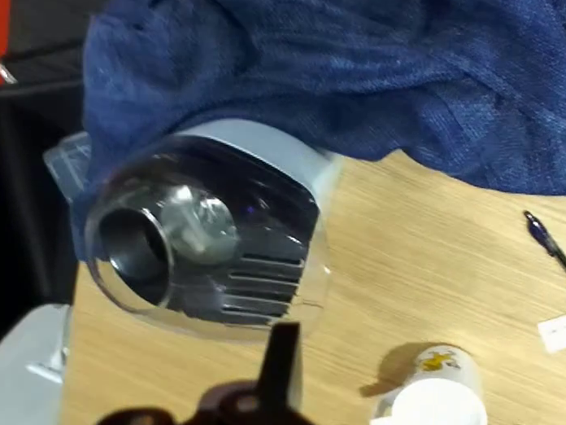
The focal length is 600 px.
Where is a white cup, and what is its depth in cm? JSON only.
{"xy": [438, 415], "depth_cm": 62.6}
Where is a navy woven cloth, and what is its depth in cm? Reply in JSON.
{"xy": [489, 77], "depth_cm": 49.4}
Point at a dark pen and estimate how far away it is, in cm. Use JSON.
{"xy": [536, 228], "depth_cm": 59.5}
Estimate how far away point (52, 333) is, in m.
1.264
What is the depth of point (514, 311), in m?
0.641
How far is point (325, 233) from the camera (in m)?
0.651
